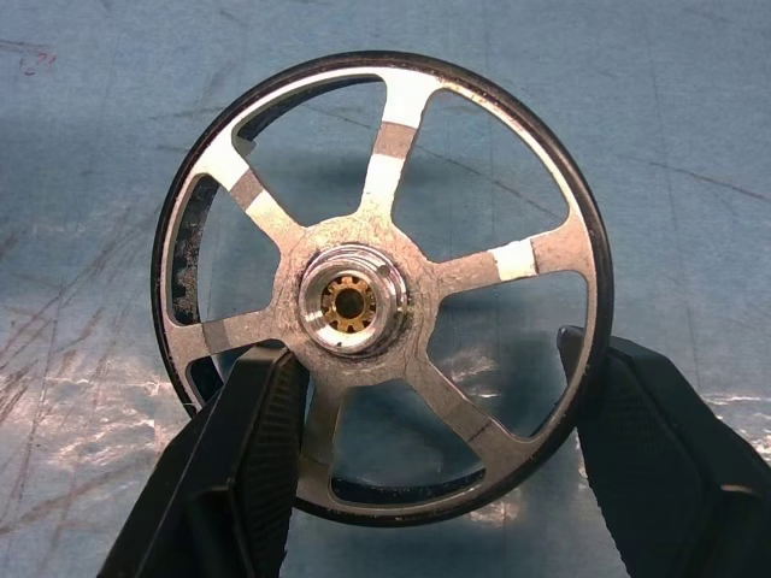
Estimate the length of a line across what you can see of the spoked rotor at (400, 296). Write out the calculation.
Physical size ≈ 8.4 cm
Edges: (207, 127), (564, 440)
Size in the image = √((564 - 207)² + (440 - 127)²) = 475 px
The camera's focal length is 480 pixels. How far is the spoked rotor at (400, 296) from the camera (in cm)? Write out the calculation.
Distance from the camera = focal length × physical size / size in the image = 480 × 8.4 / 475 = 8.5 cm
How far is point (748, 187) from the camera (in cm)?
12.5
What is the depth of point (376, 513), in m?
0.087
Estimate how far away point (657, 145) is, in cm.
12.9
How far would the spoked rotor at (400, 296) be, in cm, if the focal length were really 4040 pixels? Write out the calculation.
Distance from the camera = focal length × physical size / size in the image = 4040 × 8.4 / 475 = 71.4 cm
